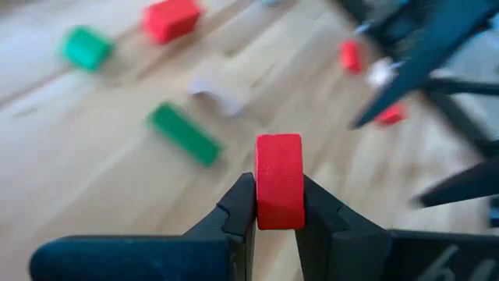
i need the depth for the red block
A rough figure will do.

Approximately 8 cm

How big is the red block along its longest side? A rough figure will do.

Approximately 3 cm

